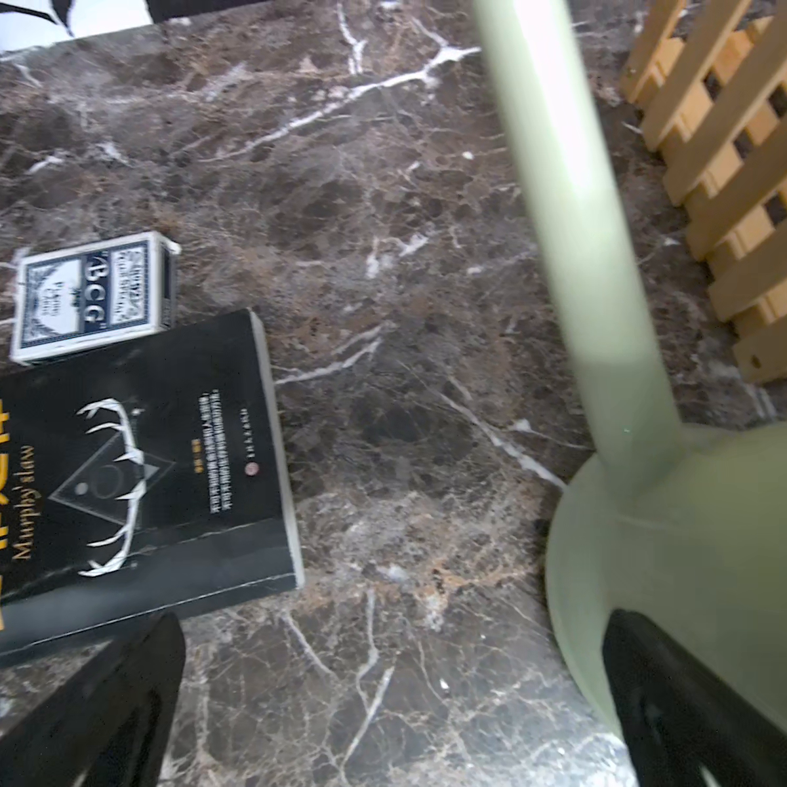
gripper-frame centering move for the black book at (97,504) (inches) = left: 6.1 / down: 2.9
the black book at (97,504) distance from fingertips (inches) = 8.2
